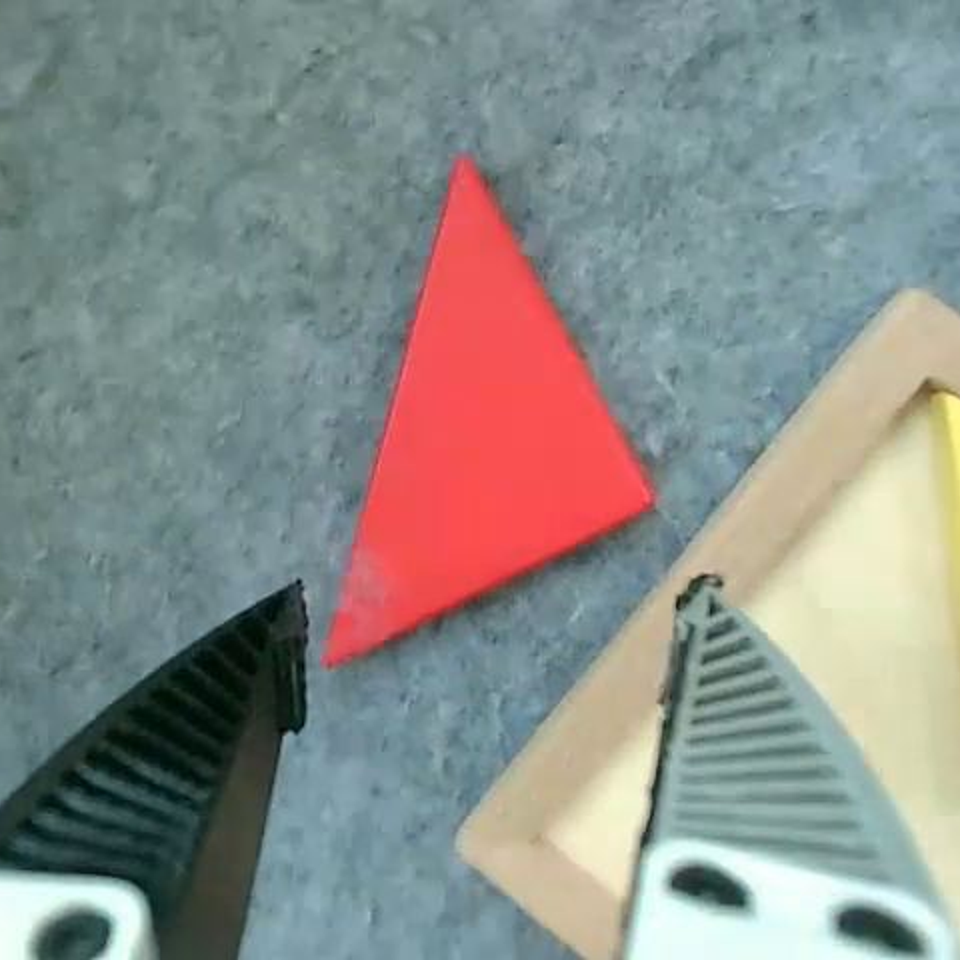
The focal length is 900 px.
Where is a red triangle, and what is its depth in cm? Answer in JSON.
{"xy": [505, 465], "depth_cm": 15.7}
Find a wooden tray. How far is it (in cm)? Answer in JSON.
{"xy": [825, 541], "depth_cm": 14.7}
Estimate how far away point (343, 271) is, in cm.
17.2
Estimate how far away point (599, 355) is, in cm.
15.9
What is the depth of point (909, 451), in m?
0.141
